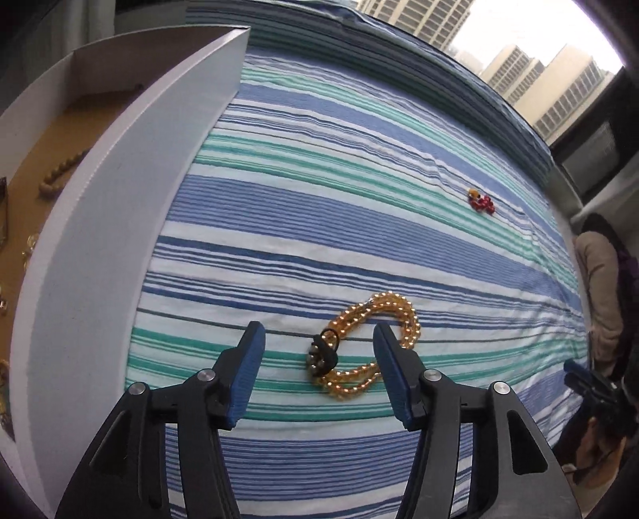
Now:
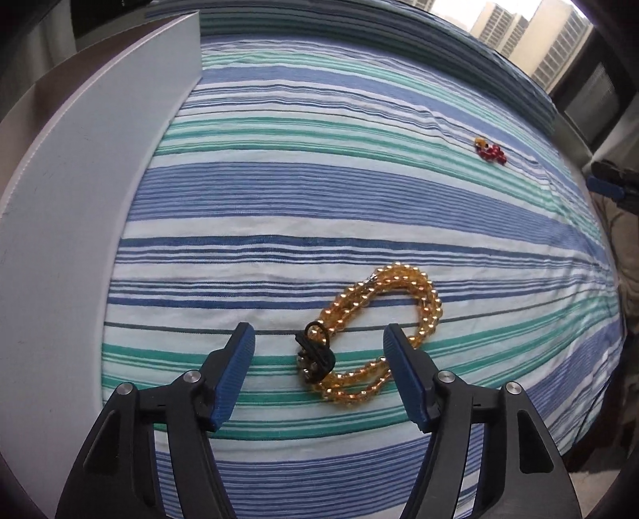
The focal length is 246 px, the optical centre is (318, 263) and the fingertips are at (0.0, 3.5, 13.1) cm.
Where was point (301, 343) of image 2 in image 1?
[317, 344]
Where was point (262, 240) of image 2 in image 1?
[288, 259]
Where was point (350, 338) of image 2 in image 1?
[348, 345]
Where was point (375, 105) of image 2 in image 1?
[388, 150]
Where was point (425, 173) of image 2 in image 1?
[421, 218]
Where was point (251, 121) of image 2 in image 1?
[283, 148]
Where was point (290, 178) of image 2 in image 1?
[313, 209]
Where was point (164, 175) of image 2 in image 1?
[202, 184]
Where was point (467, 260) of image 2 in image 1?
[445, 296]
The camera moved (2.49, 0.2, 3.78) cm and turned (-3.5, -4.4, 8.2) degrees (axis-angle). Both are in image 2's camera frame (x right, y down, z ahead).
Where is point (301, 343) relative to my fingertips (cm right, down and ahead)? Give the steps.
In image 1: (317, 344)
Lens distortion: small
Without the rotation = (317, 344) rotated by (3.5, 4.4, -8.2) degrees = (346, 326)
Parallax in x = 346 - 301 = 45 px
Pixels from centre = 346 - 318 = 28 px
Depth = (focal length * move right - pixels from centre * move ahead) / parallax = (246 * 2.49 - 28 * 3.78) / 45 = (612.54 - 105.84) / 45 = 506.7 / 45 = 11.3 cm
Right of the camera = (x - centre x) * depth / focal length = (301 - 318) * 11.3 / 246 = -0.8 cm
Down from the camera = (y - centre y) * depth / focal length = (343 - 263) * 11.3 / 246 = 3.7 cm
Offset = (right, down, depth) - fingertips = (-0.8, 3.7, 11.3) - (0.0, 3.5, 13.1) = (-0.8, 0.2, -1.8) cm
Is that point where the fingertips would close? yes
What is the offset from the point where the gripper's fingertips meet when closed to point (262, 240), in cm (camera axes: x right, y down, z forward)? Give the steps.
In image 1: (288, 259)
Lens distortion: small
Without the rotation = (288, 259) rotated by (3.5, 4.4, -8.2) degrees = (306, 247)
Parallax in x = 306 - 262 = 44 px
Pixels from centre = 306 - 318 = -12 px
Depth = (focal length * move right - pixels from centre * move ahead) / parallax = (246 * 2.49 - (-12) * 3.78) / 44 = (612.54 - (-45.36)) / 44 = 657.9 / 44 = 15.0 cm
Right of the camera = (x - centre x) * depth / focal length = (262 - 318) * 15.0 / 246 = -3.4 cm
Down from the camera = (y - centre y) * depth / focal length = (240 - 263) * 15.0 / 246 = -1.4 cm
Offset = (right, down, depth) - fingertips = (-3.4, -1.4, 15.0) - (0.0, 3.5, 13.1) = (-3.4, -4.9, 1.9) cm
Is that point where the fingertips would close? no
